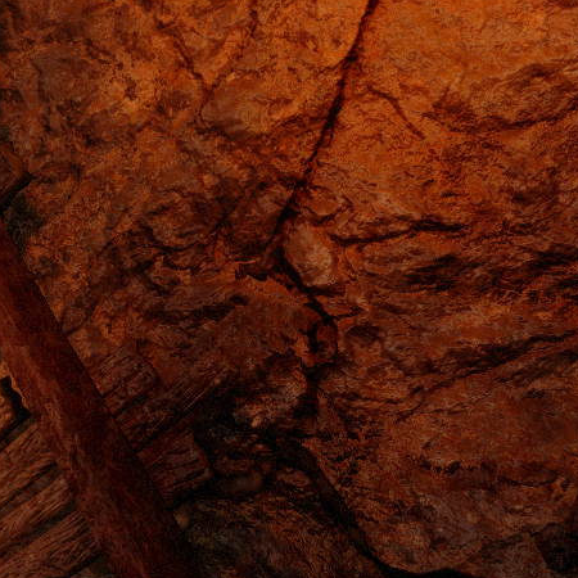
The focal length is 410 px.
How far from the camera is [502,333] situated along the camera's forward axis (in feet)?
5.81

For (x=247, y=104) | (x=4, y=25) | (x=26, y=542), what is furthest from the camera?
(x=26, y=542)

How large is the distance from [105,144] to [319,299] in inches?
58.6

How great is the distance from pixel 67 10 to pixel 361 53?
183 centimetres

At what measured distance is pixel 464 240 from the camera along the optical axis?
1689 millimetres

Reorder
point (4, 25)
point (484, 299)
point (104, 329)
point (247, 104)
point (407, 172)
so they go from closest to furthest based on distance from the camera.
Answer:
point (407, 172)
point (484, 299)
point (247, 104)
point (104, 329)
point (4, 25)

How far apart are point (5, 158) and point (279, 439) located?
2008mm

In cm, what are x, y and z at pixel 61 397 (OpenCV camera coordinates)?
(-96, 45, 174)

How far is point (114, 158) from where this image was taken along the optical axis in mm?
2188

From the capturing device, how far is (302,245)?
1857 mm

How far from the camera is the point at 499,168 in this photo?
163 centimetres

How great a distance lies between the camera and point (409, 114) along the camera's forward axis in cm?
159

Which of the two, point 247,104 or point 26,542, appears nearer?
point 247,104

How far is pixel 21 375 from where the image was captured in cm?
176

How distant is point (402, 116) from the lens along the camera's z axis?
159cm

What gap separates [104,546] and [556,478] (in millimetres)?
1754

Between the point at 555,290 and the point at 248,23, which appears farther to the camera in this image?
the point at 248,23

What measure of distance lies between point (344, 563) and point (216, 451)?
759 millimetres

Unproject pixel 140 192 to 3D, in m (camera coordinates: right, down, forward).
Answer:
(-0.80, -0.52, 2.15)

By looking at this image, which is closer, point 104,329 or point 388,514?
point 388,514

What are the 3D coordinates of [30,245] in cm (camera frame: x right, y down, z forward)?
(-157, -27, 244)

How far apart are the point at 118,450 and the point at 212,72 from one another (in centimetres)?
179

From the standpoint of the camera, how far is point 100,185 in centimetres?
221
